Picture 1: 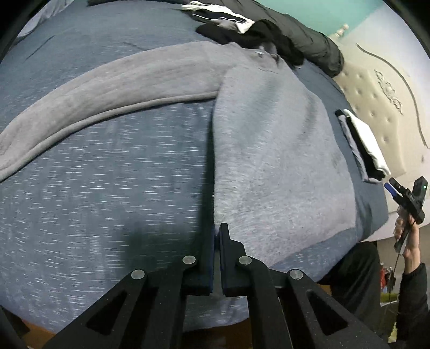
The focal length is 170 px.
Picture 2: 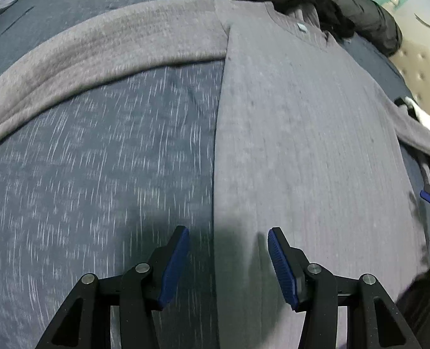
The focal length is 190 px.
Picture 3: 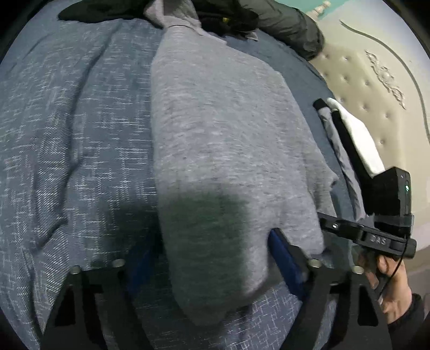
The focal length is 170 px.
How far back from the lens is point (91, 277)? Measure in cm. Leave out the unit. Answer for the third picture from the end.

11.2

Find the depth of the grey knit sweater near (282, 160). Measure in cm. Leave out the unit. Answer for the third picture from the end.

23.0

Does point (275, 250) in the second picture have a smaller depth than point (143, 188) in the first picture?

yep

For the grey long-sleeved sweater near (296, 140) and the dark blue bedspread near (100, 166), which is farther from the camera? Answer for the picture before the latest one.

grey long-sleeved sweater

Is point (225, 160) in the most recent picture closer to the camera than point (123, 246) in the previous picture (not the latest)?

yep

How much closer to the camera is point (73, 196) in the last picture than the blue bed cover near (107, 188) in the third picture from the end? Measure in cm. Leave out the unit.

6.7

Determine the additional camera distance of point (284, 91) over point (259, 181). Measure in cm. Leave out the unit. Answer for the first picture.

11.7

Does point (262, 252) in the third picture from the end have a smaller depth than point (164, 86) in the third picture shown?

nope

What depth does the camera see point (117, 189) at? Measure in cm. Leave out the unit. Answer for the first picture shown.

15.8

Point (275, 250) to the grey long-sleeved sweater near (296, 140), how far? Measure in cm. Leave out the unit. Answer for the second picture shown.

13.4

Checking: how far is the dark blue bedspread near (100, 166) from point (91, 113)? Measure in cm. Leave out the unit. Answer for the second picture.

5.9

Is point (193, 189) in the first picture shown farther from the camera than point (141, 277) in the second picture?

yep

